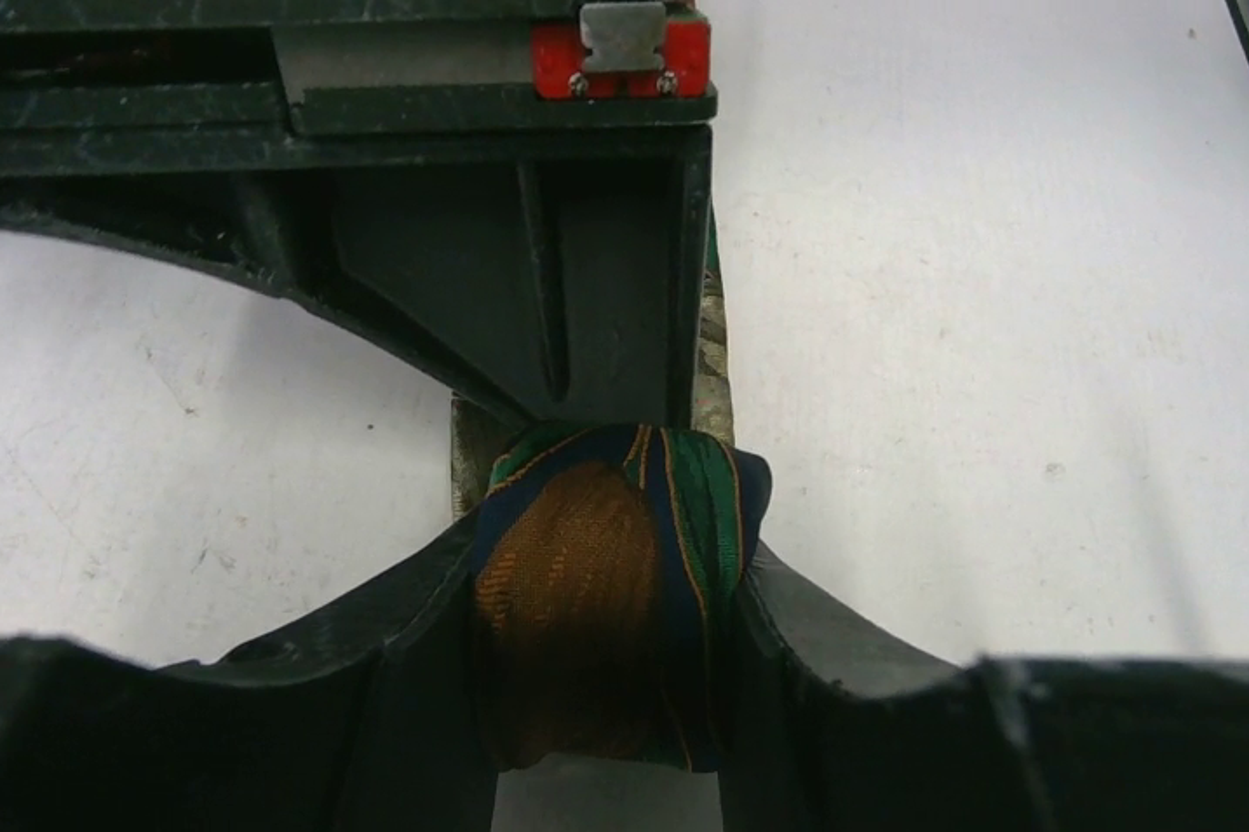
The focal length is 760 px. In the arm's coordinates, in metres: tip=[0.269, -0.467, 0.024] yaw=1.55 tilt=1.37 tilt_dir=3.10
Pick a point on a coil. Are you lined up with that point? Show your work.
Coil: pixel (608, 583)
Spot straight below the gripper: (611, 512)
Gap right in the image ≈ -0.002 m
Gap up in the image ≈ -0.025 m
Image right, in the arm's axes = (cos(yaw), sin(yaw)) = (cos(1.55), sin(1.55)) = (0.021, 1.000)
Image up, in the arm's axes = (-sin(yaw), cos(yaw)) = (-1.000, 0.021)
Move = gap right · image right + gap up · image up = -0.002 · (0.021, 1.000) + (-0.025) · (-1.000, 0.021) = (0.025, -0.003) m
Target = tip + move = (0.269, -0.467) + (0.025, -0.003) = (0.294, -0.470) m
Length of the move = √(0.025² + (-0.003)²) = 0.025 m
Lined up (within 0.02 m)? 0.025 ≥ 0.02, so no
